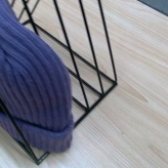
How far into the scene is point [112, 40], counting from the camera? 384 mm.
So how far away from us is point [150, 15] in this picture? 430 mm.
I need to know: is the beanie near [9, 64] nearer the camera than point [67, 133] is? True or false? True.
How far from the camera would you say point [155, 119] is? 313 mm.
